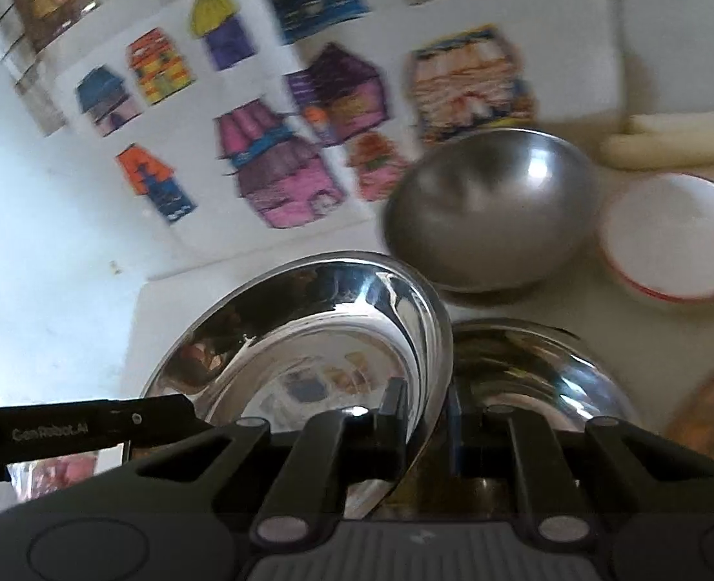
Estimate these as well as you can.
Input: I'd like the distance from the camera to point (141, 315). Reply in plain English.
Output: 414 mm or so.
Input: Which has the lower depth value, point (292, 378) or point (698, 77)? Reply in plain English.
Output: Point (292, 378) is closest.
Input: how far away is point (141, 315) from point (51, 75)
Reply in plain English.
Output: 228 mm or so.
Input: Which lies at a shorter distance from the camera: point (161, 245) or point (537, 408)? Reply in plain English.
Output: It looks like point (537, 408) is nearer.
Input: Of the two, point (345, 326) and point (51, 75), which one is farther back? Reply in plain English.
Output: Point (51, 75).
